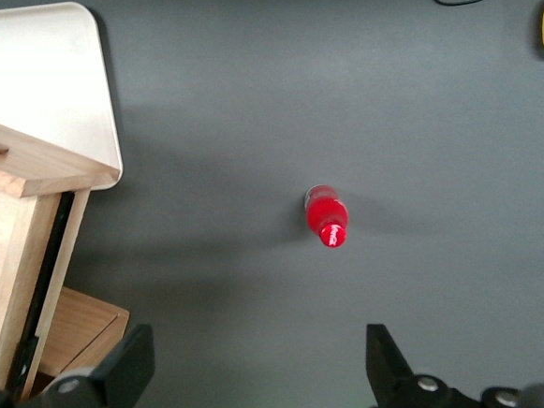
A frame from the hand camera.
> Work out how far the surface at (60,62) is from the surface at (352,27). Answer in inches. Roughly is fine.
Roughly 17 in.
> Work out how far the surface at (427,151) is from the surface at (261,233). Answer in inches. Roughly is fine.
Roughly 11 in.
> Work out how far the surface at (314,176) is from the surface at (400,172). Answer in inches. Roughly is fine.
Roughly 5 in.
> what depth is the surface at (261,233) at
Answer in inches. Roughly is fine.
About 23 in.
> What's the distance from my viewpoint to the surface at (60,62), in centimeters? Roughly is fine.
That's 54 cm.
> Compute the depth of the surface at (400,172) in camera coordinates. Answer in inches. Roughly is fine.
22 in.
